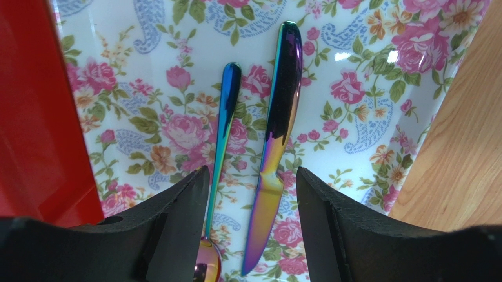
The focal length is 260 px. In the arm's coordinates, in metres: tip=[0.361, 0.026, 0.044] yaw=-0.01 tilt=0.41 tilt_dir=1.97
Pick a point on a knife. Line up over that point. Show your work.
Knife: pixel (277, 135)
Where the gripper would land: (260, 153)
Error right in the picture ≈ 0.011 m
Error up in the picture ≈ 0.015 m
Picture right, in the arm's axes = (cos(yaw), sin(yaw)) = (cos(-0.01), sin(-0.01)) = (1.000, -0.010)
Picture up, in the arm's axes = (-sin(yaw), cos(yaw)) = (0.010, 1.000)
Move = error right × picture right + error up × picture up = 0.011 × (1.000, -0.010) + 0.015 × (0.010, 1.000) = (0.011, 0.015) m
Target = tip + move = (0.361, 0.026) + (0.011, 0.015) = (0.372, 0.041) m
Distance to move = √(0.011² + 0.015²) = 0.019 m
Lined up before moving (within 0.02 m)? 0.019 < 0.02, so yes
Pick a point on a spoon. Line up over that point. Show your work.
Spoon: pixel (222, 141)
Where the gripper would land: (260, 153)
Error right in the picture ≈ -0.026 m
Error up in the picture ≈ 0.006 m
Picture right, in the arm's axes = (cos(yaw), sin(yaw)) = (cos(-0.01), sin(-0.01)) = (1.000, -0.010)
Picture up, in the arm's axes = (-sin(yaw), cos(yaw)) = (0.010, 1.000)
Move = error right × picture right + error up × picture up = -0.026 × (1.000, -0.010) + 0.006 × (0.010, 1.000) = (-0.026, 0.006) m
Target = tip + move = (0.361, 0.026) + (-0.026, 0.006) = (0.335, 0.032) m
Distance to move = √((-0.026)² + 0.006²) = 0.027 m
Lined up before moving (within 0.02 m)? 0.027 ≥ 0.02, so no
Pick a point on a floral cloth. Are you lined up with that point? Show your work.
Floral cloth: pixel (377, 76)
Where the gripper would land: (260, 153)
Error right in the picture ≈ 0.065 m
Error up in the picture ≈ 0.053 m
Picture right, in the arm's axes = (cos(yaw), sin(yaw)) = (cos(-0.01), sin(-0.01)) = (1.000, -0.010)
Picture up, in the arm's axes = (-sin(yaw), cos(yaw)) = (0.010, 1.000)
Move = error right × picture right + error up × picture up = 0.065 × (1.000, -0.010) + 0.053 × (0.010, 1.000) = (0.066, 0.052) m
Target = tip + move = (0.361, 0.026) + (0.066, 0.052) = (0.427, 0.078) m
Distance to move = √(0.066² + 0.052²) = 0.084 m
Lined up (within 0.02 m)? 0.084 ≥ 0.02, so no
